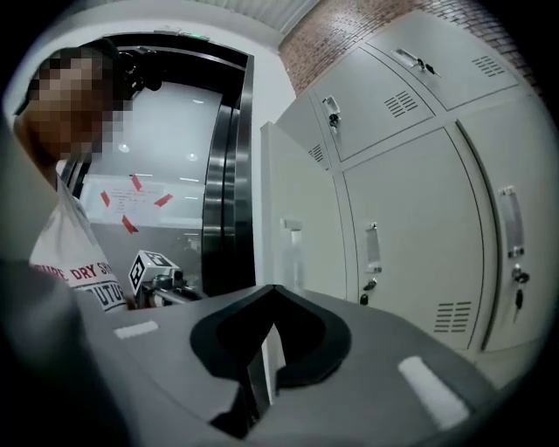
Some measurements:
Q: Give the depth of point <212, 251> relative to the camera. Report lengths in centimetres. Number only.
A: 59.6
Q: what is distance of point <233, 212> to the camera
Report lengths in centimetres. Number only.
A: 48.3
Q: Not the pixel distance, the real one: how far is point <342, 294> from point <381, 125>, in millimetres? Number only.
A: 419
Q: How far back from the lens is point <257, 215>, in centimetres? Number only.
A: 54.1
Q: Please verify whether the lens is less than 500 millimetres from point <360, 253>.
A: Yes
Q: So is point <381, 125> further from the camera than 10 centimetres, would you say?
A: Yes
